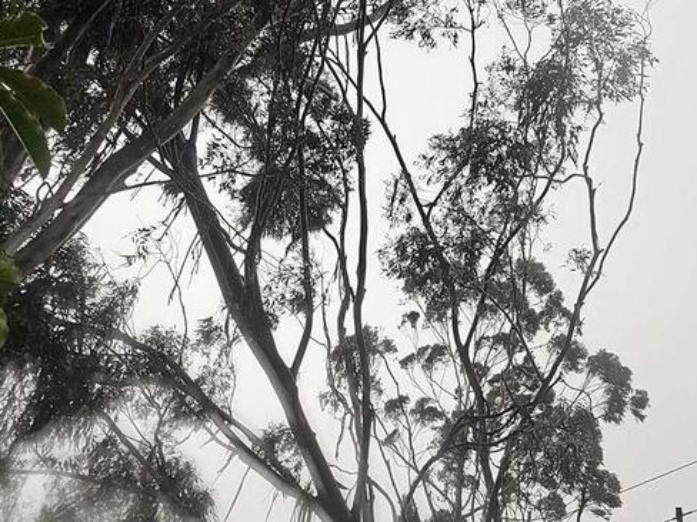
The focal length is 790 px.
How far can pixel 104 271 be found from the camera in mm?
6832

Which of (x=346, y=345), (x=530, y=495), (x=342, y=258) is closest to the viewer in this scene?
(x=342, y=258)

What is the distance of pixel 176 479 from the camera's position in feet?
24.3

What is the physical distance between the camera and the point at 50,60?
4.30m

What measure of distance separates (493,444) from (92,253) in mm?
3830

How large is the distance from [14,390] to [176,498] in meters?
1.99

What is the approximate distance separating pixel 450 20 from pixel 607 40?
5.06 ft

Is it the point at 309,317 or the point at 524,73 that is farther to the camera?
the point at 524,73

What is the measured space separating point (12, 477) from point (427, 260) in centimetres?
415

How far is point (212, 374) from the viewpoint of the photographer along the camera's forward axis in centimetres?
733

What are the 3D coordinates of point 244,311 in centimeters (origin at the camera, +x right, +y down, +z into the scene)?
(-79, 38, 602)

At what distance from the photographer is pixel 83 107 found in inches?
208

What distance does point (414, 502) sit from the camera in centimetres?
716

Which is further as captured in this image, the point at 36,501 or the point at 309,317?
the point at 36,501

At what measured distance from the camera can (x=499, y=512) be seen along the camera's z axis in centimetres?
707

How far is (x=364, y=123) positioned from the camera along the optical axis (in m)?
5.78

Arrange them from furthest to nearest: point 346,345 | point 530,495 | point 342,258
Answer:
point 530,495 > point 346,345 > point 342,258

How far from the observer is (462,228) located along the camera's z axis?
6901mm

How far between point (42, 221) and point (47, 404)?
300 cm

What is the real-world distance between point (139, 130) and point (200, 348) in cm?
244

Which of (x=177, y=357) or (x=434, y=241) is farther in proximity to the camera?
(x=177, y=357)

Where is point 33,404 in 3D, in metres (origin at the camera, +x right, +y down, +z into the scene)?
(-2.49, 1.13, 6.30)

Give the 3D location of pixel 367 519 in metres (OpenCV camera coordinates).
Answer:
(0.14, 1.82, 5.55)
